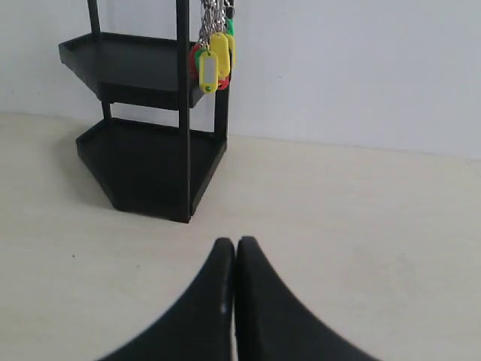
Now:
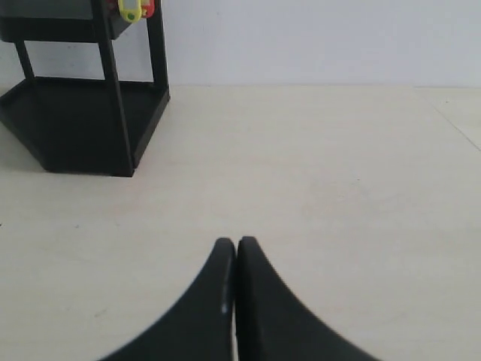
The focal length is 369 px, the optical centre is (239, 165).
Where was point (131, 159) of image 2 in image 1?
[189, 206]
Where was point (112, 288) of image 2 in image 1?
hidden
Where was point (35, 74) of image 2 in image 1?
[112, 116]
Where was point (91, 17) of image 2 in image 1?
[176, 89]
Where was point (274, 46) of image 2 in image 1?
[330, 109]
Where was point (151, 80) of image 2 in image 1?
[212, 130]
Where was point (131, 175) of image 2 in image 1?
[187, 222]
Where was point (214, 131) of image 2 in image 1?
[266, 186]
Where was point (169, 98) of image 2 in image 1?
[226, 148]
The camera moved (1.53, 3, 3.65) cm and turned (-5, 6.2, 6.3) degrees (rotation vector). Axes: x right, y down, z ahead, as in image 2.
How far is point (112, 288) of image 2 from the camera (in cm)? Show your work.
In image 1: hidden, so can't triangulate
Estimated depth: about 31.4 cm
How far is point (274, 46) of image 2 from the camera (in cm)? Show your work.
In image 1: (330, 109)
Lens distortion: small
With the camera's turn undone = (330, 109) rotated by (5, -6.2, -6.3) degrees = (282, 69)
Shift in y = 69 - 46 = 23 px
Pixels from centre = 69 - 165 = -96 px
Depth = (focal length * move down - pixels from centre * move ahead) / shift = (369 * 3 - (-96) * 3.65) / 23 = (1107 - (-350.4)) / 23 = 1457.4 / 23 = 63.4 cm
